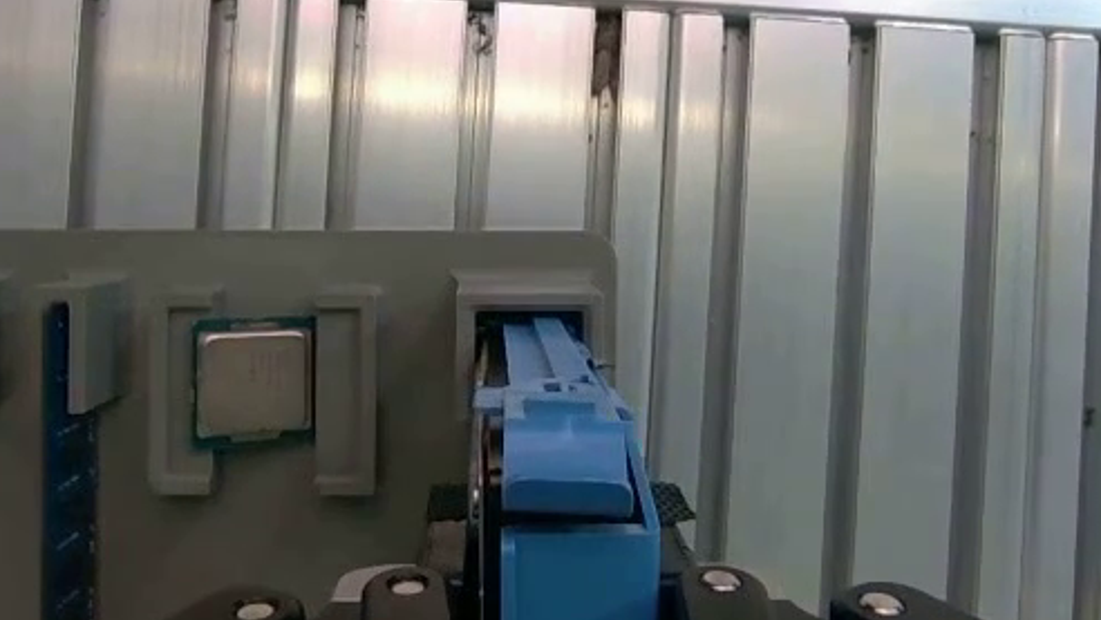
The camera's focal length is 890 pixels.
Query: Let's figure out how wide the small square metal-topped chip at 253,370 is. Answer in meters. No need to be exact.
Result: Something like 0.03 m.
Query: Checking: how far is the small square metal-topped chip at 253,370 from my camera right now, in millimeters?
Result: That's 255 mm.
